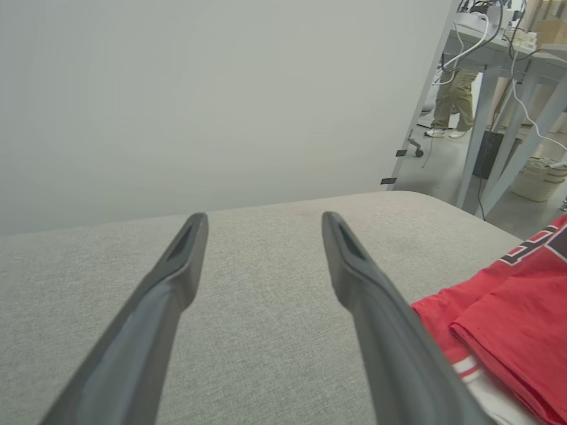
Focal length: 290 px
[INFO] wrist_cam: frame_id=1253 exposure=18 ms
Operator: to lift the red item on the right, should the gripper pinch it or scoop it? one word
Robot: Pinch
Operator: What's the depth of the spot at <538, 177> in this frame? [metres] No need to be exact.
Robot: Its depth is about 1.90 m.
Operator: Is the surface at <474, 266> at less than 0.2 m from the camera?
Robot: No
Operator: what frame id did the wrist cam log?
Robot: The logged frame id is 1253.
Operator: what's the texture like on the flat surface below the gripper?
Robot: It has a fine, speckled grey texture.
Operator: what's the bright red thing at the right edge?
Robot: a piece of red fabric, maybe clothing
